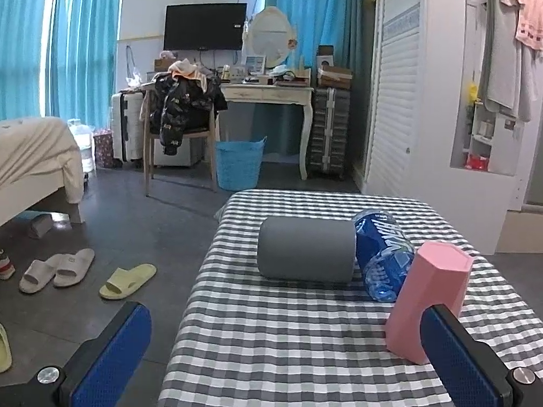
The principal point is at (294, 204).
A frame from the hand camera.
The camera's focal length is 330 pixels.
**Using the camera axes x right, y forward, z up, what are the x, y, z coordinates of the blue plastic bottle in mm?**
[98, 316, -40]

**Suppose the camera sits at the origin with axes x right, y forward, z up. Where, in mm, is the grey cylinder?**
[11, 342, -37]

